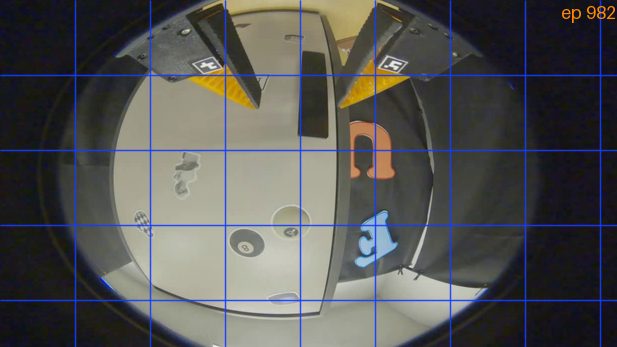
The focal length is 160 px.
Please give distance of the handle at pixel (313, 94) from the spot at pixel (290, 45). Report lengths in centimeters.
about 12.1cm
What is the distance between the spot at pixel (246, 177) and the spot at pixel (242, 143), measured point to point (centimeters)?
about 4.3cm
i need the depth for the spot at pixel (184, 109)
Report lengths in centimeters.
about 15.6cm
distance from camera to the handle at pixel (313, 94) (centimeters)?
about 17.5cm
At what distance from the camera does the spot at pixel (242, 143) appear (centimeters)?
about 16.9cm
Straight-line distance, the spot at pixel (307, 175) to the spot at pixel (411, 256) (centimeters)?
about 127.3cm
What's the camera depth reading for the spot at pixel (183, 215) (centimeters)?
about 15.8cm
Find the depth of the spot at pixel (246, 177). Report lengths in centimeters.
about 17.0cm
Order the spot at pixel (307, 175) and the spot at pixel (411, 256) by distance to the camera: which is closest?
the spot at pixel (307, 175)
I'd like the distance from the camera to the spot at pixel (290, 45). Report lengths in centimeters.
about 17.4cm
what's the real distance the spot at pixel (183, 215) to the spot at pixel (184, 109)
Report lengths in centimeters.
about 15.9cm
